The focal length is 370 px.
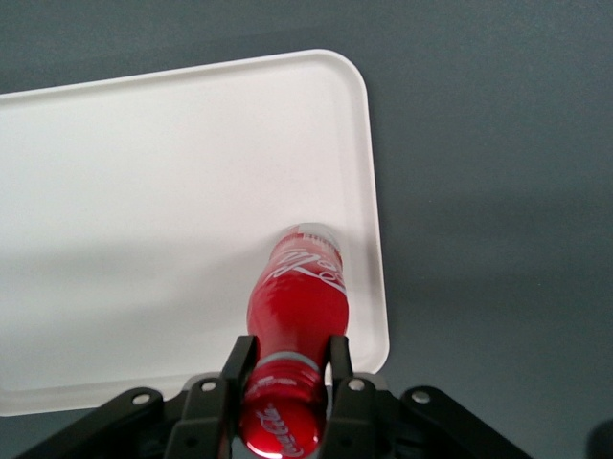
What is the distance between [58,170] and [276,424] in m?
0.273

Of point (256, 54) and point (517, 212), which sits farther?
point (517, 212)

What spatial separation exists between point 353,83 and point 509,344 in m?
0.256

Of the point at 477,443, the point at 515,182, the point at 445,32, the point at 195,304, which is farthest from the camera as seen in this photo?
the point at 195,304

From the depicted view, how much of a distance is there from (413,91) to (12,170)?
312mm

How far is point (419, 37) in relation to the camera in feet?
0.856

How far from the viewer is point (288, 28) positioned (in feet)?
0.854

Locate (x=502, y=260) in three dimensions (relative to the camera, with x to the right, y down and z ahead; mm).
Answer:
(157, 25, 301)

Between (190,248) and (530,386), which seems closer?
(190,248)

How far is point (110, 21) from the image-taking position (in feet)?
0.853

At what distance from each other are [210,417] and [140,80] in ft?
0.837

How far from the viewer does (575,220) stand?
0.292 meters

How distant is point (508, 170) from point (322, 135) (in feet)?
0.479

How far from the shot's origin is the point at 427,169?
28.4 centimetres

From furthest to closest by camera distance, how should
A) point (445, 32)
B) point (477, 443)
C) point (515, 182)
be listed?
point (515, 182)
point (445, 32)
point (477, 443)

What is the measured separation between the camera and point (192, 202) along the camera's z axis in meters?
0.289

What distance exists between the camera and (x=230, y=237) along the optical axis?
0.296m

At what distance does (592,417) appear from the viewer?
0.337 m

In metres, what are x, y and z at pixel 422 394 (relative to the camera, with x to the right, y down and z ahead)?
(0.031, 0.046, 0.102)

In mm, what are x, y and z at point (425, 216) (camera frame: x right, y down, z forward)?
(91, -11, 293)

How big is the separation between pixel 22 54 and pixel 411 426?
34.1 cm

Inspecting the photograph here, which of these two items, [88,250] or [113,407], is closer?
[113,407]

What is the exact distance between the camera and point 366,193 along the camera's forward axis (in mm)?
285
